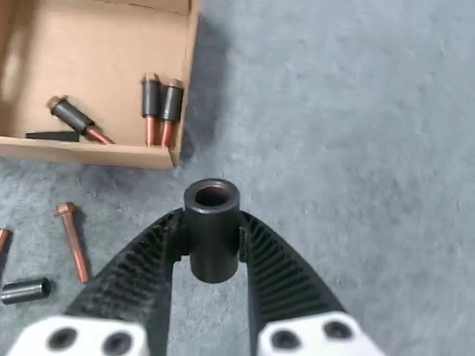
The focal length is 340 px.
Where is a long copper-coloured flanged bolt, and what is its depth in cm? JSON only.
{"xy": [67, 209], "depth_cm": 30.9}
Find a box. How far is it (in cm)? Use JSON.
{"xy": [87, 51], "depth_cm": 35.3}
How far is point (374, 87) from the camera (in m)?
0.364
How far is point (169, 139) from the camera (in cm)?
33.3
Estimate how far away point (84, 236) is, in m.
0.319
